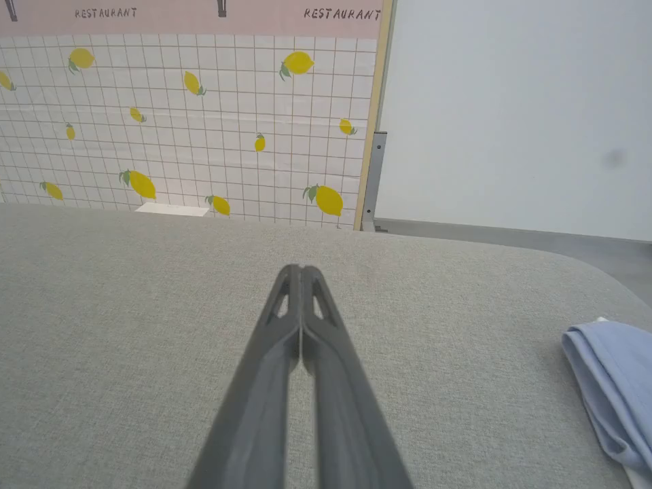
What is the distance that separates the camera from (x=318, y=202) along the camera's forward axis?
1002mm

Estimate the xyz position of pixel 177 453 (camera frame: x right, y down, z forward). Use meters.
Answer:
(-0.096, 0.136, 0.206)

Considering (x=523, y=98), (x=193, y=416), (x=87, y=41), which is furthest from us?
(x=523, y=98)

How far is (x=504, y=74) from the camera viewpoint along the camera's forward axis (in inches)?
37.77

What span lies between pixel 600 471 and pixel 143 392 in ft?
1.041

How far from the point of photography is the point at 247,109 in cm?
87.7

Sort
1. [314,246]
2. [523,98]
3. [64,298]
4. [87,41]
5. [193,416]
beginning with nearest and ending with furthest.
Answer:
1. [193,416]
2. [64,298]
3. [314,246]
4. [87,41]
5. [523,98]

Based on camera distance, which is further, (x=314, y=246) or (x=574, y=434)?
(x=314, y=246)

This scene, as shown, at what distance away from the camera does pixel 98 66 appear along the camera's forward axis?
0.828 meters

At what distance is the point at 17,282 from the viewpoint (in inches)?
12.48

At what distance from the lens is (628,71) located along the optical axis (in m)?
0.942

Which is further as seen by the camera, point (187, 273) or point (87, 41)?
point (87, 41)

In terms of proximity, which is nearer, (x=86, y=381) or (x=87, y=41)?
(x=86, y=381)

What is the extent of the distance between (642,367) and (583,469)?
9.6 cm

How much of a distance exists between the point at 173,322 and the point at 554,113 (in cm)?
115.2

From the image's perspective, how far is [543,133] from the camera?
103.8cm

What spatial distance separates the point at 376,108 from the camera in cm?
86.8

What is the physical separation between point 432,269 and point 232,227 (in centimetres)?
27.3

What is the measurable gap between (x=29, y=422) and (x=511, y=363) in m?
0.374

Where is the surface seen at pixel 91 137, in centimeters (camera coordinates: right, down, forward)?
(-70.4, -32.3, 92.8)

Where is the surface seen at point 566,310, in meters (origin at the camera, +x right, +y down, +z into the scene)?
(0.252, 0.069, 0.378)

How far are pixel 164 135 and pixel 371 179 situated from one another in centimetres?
64.7

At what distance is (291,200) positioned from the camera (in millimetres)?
1004
